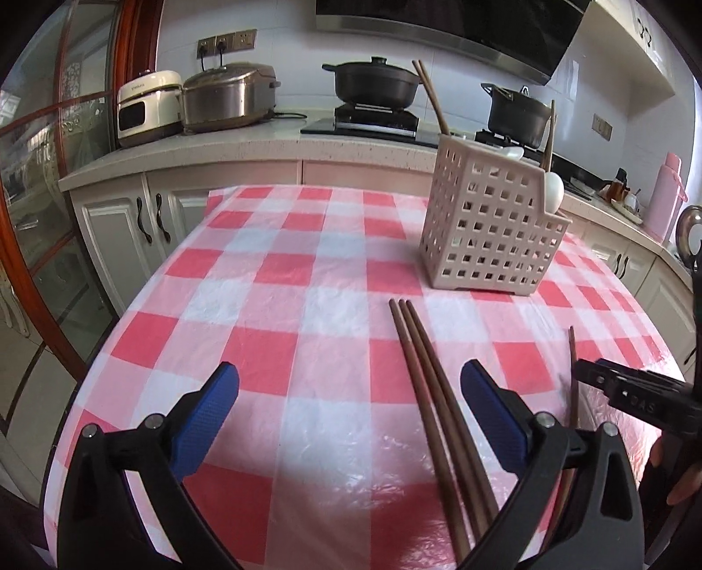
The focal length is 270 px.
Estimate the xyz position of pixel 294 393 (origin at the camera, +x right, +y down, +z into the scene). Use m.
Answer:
(-0.037, 0.071, 0.171)

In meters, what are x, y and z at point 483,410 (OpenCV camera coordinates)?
(0.052, 0.047, 0.089)

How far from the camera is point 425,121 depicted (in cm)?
88.3

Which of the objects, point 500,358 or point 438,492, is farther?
point 500,358

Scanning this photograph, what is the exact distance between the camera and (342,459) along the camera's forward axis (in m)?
0.14

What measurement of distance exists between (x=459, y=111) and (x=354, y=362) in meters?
1.08

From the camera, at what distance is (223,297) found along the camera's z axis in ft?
0.78

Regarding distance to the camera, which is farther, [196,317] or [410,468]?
[196,317]

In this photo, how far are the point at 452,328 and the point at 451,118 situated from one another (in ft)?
3.29

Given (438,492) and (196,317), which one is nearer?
(438,492)

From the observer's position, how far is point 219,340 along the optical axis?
19.8 cm

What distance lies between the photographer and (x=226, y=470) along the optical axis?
0.400 ft

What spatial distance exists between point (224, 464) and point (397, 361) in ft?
0.47

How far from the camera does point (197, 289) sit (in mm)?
242

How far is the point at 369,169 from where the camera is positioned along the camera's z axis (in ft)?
1.53

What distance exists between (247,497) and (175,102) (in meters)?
0.99

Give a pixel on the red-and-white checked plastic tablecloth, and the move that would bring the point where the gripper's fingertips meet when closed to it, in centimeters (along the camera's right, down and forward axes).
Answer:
[263, 307], offset (-7.6, -1.8, 10.2)

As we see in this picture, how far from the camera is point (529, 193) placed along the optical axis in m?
0.20
